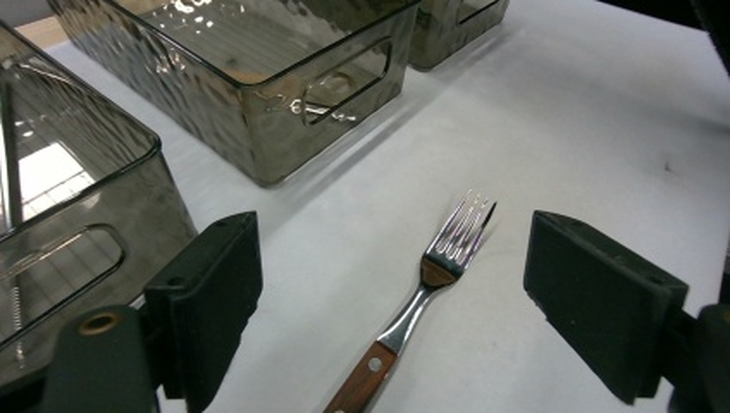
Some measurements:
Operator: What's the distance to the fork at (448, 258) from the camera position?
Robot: 21.4 centimeters
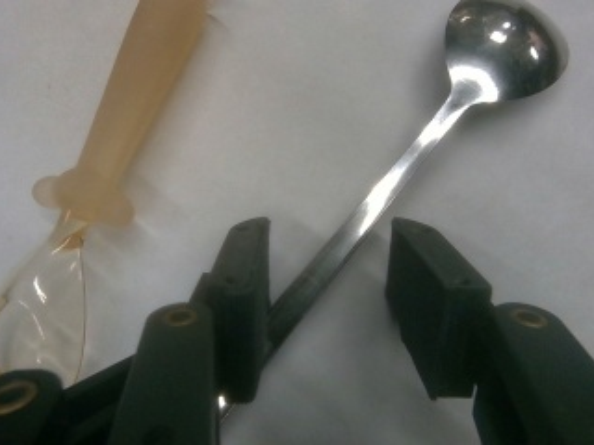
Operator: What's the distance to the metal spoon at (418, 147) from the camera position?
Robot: 11.9 centimeters
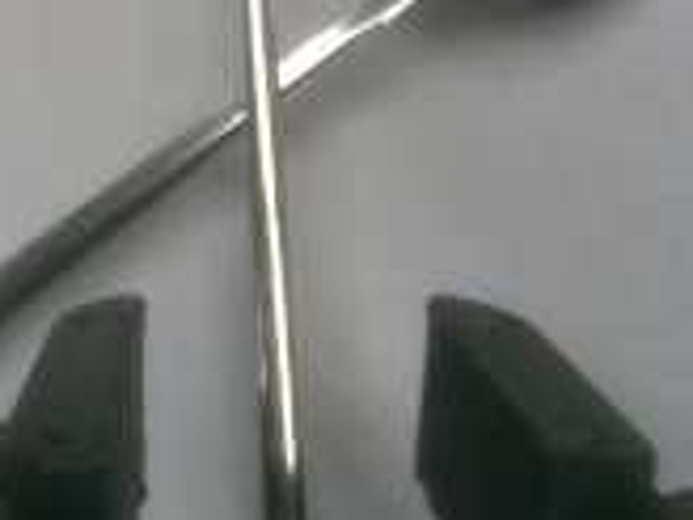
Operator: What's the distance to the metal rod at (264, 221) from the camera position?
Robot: 14.2 centimeters
